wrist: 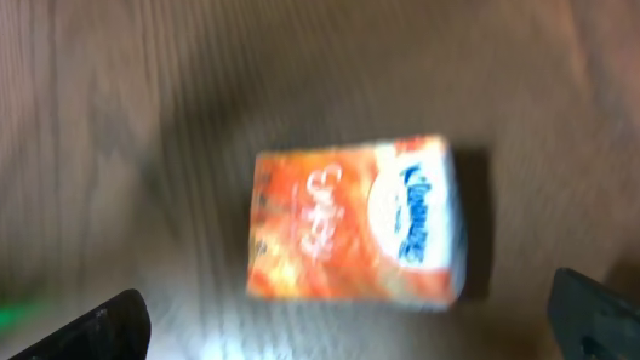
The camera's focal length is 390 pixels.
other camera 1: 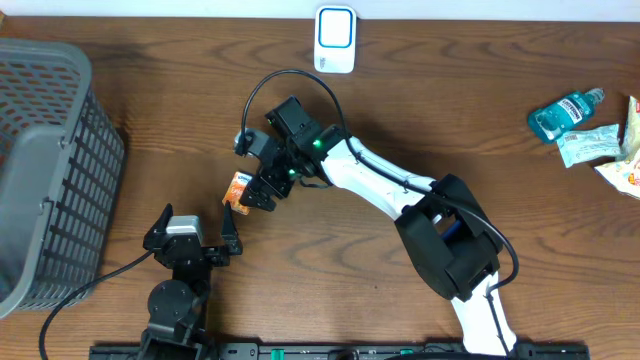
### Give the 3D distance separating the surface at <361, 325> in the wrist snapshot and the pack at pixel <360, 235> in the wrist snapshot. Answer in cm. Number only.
4.4

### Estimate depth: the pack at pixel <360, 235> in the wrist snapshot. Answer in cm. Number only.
12.8

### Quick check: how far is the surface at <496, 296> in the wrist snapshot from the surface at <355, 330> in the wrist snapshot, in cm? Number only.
5.3

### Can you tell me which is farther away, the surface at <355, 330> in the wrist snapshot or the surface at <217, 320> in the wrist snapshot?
surface at <217, 320> in the wrist snapshot

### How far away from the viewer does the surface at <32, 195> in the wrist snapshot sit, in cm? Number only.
24.2

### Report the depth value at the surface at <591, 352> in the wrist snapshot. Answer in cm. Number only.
7.9

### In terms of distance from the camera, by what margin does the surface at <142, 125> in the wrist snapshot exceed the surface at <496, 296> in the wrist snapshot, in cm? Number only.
8.3

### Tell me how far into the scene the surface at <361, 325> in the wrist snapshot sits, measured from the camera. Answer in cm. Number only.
15.1

